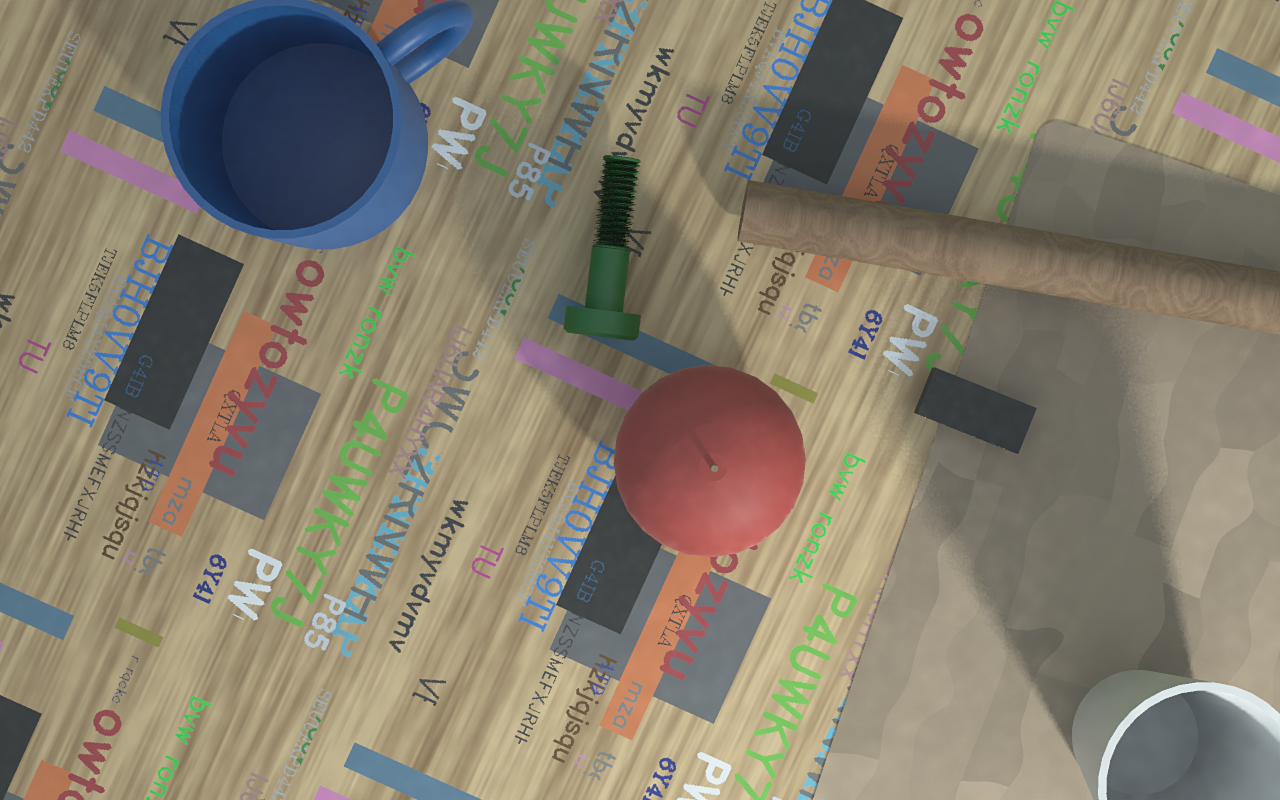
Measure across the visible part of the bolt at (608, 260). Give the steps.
True span ≈ 7.3 cm
Endpoints: (600, 336), (621, 156)
Apparent span = sqrt((621 - 600)^2 + (336 - 156)^2) = 181 px
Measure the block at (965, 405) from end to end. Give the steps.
True span ≈ 4.5 cm
Endpoints: (923, 389), (1026, 430)
Apparent span = sqrt((1026 - 923)^2 + (430 - 389)^2) = 111 px
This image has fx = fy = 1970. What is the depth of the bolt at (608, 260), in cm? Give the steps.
Distance from the camera = focal length * true span / apparent span = 1970 * 7.3 / 181 = 79.5 cm
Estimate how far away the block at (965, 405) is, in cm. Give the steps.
Distance from the camera = focal length * true span / apparent span = 1970 * 4.5 / 111 = 79.9 cm
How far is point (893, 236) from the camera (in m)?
0.78
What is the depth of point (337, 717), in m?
0.81
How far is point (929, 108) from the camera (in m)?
0.81
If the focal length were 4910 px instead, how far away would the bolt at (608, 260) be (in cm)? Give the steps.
Distance from the camera = focal length * true span / apparent span = 4910 * 7.3 / 181 = 198.0 cm
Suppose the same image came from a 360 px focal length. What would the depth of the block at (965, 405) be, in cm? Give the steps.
Distance from the camera = focal length * true span / apparent span = 360 * 4.5 / 111 = 14.6 cm
